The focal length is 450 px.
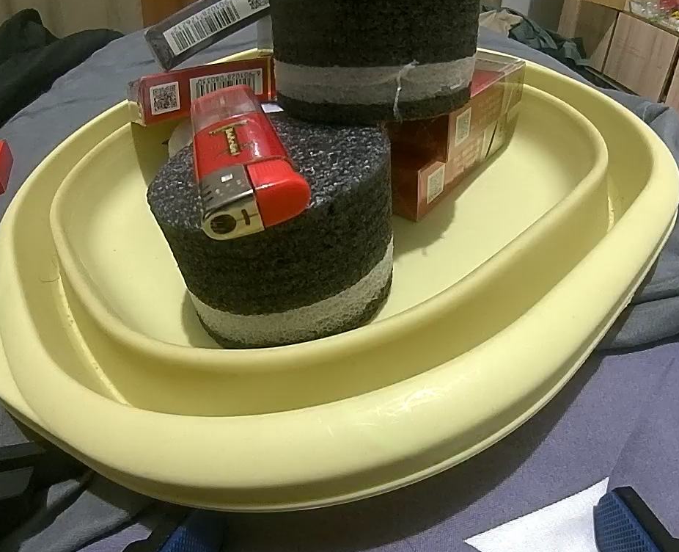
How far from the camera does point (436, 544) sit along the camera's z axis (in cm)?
8.7

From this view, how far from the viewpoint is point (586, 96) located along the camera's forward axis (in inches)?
6.28

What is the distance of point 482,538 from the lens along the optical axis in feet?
0.286

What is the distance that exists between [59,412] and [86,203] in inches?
4.15

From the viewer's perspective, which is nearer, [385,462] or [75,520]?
[385,462]

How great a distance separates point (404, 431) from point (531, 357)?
0.025 metres

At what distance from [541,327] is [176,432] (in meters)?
0.064

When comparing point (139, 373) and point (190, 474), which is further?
point (139, 373)

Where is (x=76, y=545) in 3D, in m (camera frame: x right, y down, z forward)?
(-0.073, 0.064, 0.089)

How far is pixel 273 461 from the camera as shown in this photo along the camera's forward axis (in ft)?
0.210

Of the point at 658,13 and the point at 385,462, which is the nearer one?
the point at 385,462

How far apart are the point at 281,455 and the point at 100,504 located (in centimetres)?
6.9

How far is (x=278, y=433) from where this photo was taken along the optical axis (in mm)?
66

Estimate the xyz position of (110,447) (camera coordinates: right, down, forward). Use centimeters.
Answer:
(-4.1, 2.7, 6.8)

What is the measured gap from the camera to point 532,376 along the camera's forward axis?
6.8 centimetres

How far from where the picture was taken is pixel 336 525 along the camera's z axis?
94 mm

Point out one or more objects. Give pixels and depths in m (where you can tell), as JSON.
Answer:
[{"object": "red lighter", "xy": [244, 170]}, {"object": "pale yellow basin", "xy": [479, 405], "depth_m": 0.065}]

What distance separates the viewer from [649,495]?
0.086 meters
